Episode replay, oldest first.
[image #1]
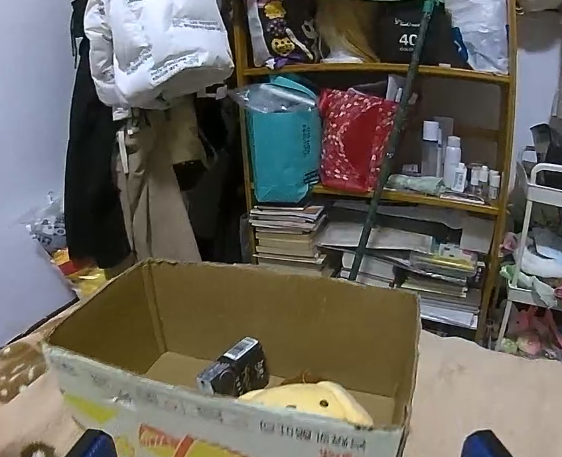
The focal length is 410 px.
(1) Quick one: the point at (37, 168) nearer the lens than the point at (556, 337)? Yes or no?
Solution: no
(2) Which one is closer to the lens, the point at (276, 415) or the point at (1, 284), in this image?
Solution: the point at (276, 415)
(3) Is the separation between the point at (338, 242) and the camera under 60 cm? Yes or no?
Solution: no
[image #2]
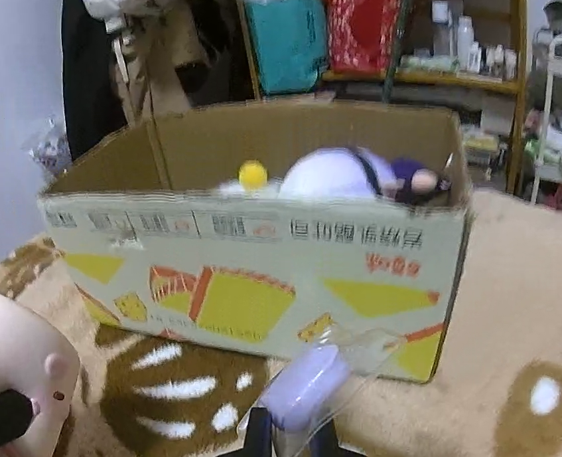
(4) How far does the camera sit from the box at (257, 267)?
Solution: 19.7 cm
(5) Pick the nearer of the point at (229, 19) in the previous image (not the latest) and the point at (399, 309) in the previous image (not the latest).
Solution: the point at (399, 309) in the previous image (not the latest)
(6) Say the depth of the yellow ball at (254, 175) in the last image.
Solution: 23.4 cm
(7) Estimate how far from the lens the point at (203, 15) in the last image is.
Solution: 107.9 cm
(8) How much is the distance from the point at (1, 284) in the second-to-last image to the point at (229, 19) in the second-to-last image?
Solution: 100.2 cm
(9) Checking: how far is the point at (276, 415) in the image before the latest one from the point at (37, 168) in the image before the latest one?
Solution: 124.0 cm
